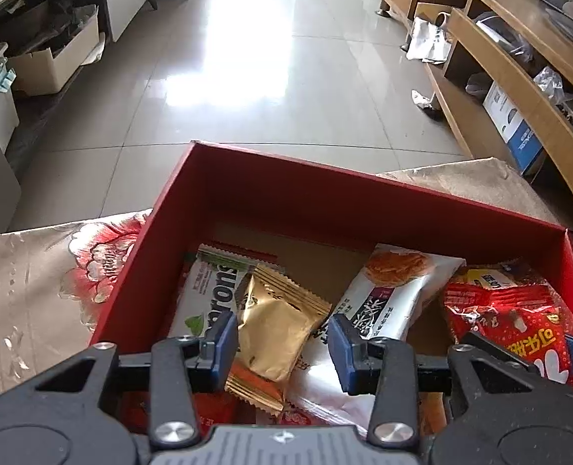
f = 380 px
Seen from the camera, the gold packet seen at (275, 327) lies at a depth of 19.4 centimetres.
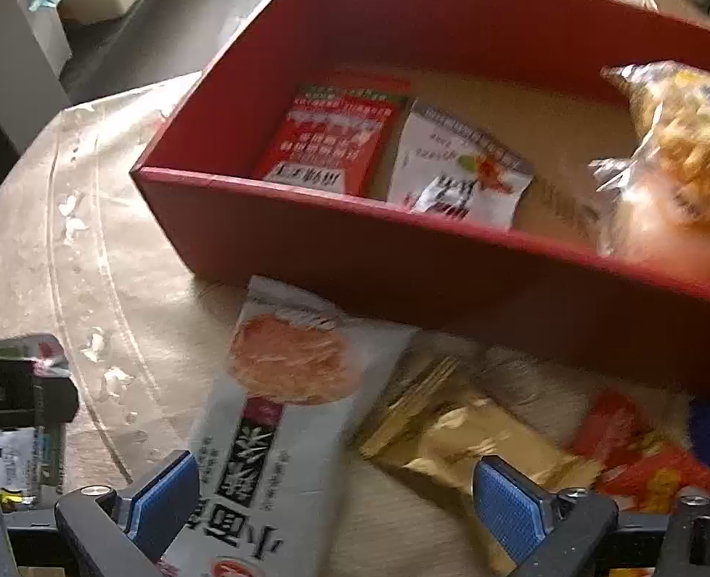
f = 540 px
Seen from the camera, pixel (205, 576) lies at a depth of 16.0 centimetres.
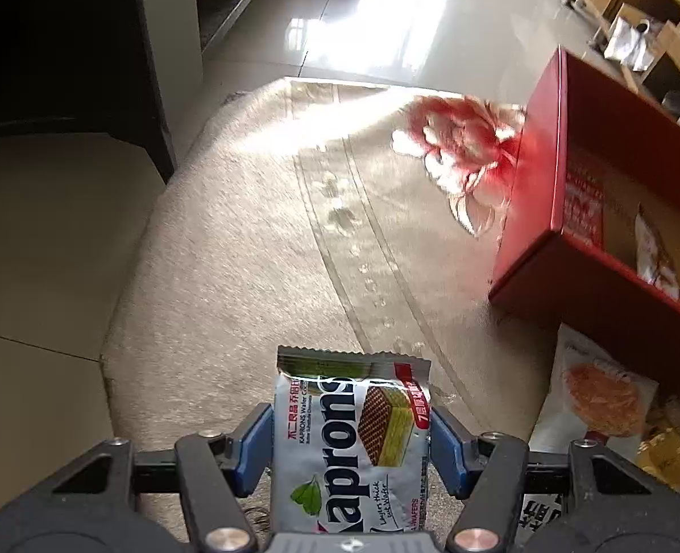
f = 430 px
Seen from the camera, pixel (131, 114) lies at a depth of 39.9 centimetres.
